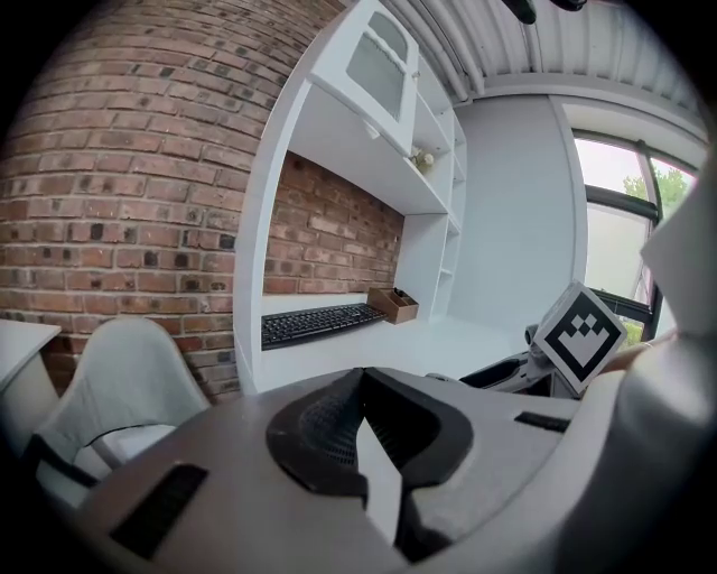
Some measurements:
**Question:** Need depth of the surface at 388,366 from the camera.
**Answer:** Looking through the camera, the surface at 388,366 is about 35.6 centimetres away.

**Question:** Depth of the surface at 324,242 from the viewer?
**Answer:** From where the picture was taken, the surface at 324,242 is about 62.8 centimetres away.

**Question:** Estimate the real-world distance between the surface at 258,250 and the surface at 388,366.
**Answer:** The distance from the surface at 258,250 to the surface at 388,366 is 33.8 centimetres.

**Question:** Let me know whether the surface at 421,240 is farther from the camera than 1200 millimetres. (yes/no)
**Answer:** No.

